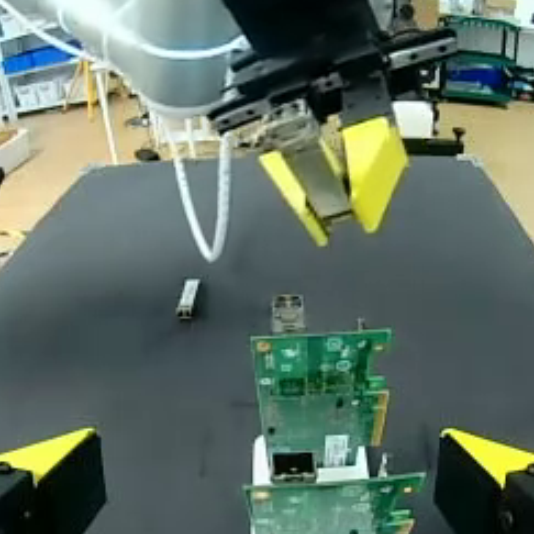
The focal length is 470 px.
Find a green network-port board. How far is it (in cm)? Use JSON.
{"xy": [324, 405], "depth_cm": 23.9}
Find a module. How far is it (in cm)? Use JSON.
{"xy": [339, 526], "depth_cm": 17.2}
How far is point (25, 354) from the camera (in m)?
0.404
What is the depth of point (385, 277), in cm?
47.9
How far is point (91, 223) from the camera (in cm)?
60.8
